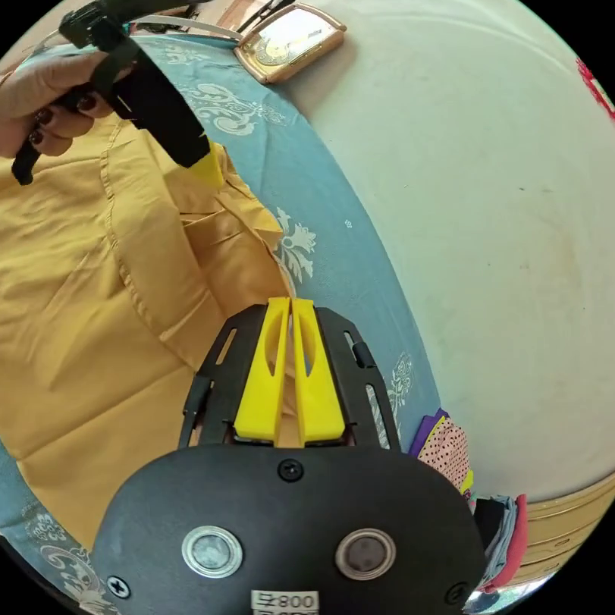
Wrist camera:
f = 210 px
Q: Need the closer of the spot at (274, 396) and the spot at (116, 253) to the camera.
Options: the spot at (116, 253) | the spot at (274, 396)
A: the spot at (274, 396)
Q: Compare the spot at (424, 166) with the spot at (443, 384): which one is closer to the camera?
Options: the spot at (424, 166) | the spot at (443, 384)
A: the spot at (424, 166)
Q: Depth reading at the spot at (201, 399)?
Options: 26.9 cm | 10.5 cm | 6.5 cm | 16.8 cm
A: 6.5 cm
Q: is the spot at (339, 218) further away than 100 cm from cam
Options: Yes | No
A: No
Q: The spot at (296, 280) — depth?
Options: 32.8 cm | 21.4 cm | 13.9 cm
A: 32.8 cm
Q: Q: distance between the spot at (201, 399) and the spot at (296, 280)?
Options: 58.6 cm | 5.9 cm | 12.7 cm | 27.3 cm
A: 27.3 cm
